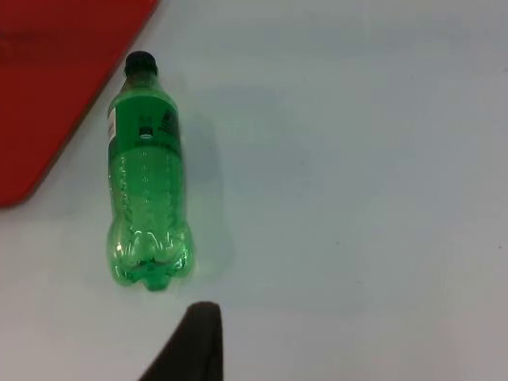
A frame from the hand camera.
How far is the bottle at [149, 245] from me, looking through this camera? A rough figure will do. 418 mm
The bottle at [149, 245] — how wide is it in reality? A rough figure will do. 57 mm
